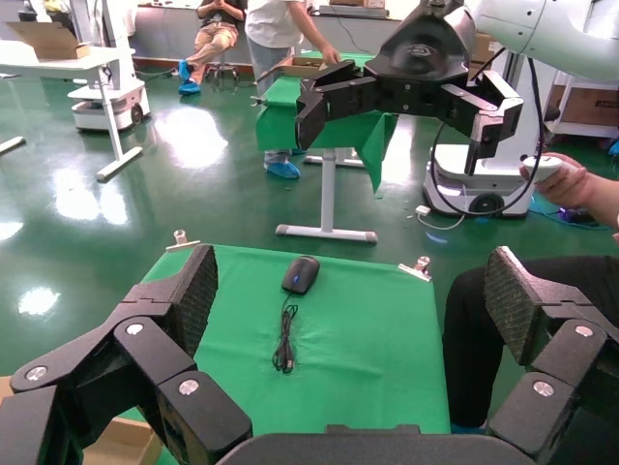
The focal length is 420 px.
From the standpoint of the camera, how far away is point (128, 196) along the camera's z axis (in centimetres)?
239.8

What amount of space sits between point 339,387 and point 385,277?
1.076 feet

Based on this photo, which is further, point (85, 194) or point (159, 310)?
point (85, 194)

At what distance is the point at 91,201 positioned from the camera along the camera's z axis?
7.652 ft

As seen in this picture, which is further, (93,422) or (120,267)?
(120,267)

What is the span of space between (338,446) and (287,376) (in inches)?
27.63

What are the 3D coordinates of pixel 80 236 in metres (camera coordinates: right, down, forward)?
(-1.093, 0.021, 2.049)

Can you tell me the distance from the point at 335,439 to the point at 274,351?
0.74 meters

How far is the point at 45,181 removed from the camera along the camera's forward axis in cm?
251.8

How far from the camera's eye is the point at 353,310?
0.88 m

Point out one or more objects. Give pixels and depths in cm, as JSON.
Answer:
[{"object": "mouse", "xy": [302, 275], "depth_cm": 93.9}]

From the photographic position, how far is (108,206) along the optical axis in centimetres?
228.5

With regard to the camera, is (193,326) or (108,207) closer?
(193,326)

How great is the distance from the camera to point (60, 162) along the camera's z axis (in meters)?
2.74

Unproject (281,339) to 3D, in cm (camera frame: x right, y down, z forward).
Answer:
(-5.2, 20.3, 80.0)

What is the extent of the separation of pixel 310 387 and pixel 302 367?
0.155 ft

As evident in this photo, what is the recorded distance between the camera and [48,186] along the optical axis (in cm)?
245.9

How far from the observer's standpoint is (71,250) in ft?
6.42
